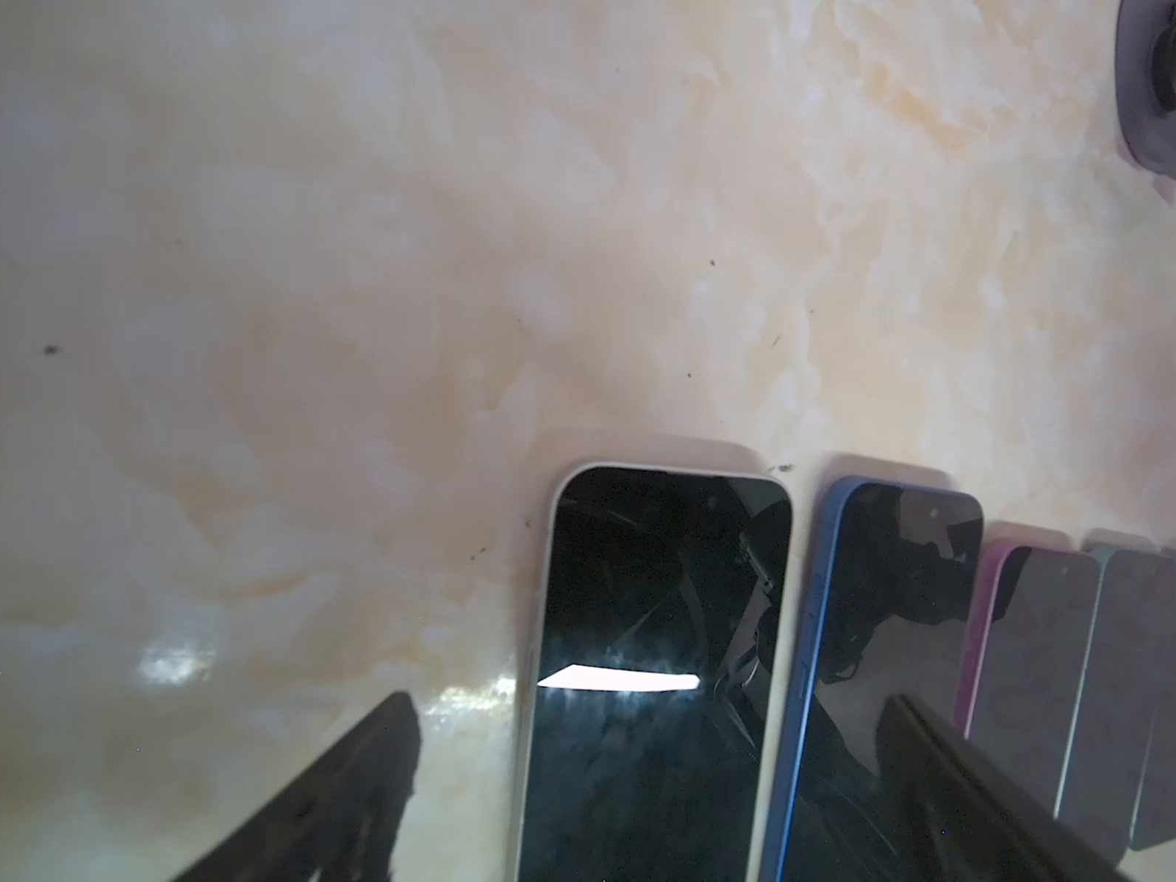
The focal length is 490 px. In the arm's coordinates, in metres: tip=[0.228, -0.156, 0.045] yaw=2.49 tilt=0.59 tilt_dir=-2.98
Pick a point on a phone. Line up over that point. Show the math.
Phone: pixel (668, 546)
Going straight down, the gripper lands at: (587, 652)
Error right in the image ≈ 0.022 m
Error up in the image ≈ 0.023 m
Image right, in the arm's axes = (cos(yaw), sin(yaw)) = (cos(2.49), sin(2.49)) = (-0.795, 0.606)
Image up, in the arm's axes = (-sin(yaw), cos(yaw)) = (-0.606, -0.795)
Move = error right * image right + error up * image up = 0.022 * (-0.795, 0.606) + 0.023 * (-0.606, -0.795) = (-0.031, -0.005) m
Goal = tip + move = (0.228, -0.156) + (-0.031, -0.005) = (0.197, -0.161) m
Distance to move = sqrt((-0.031)^2 + (-0.005)^2) = 0.031 m
Lined up before the move (within 0.02 m)? 0.031 >= 0.02, so no
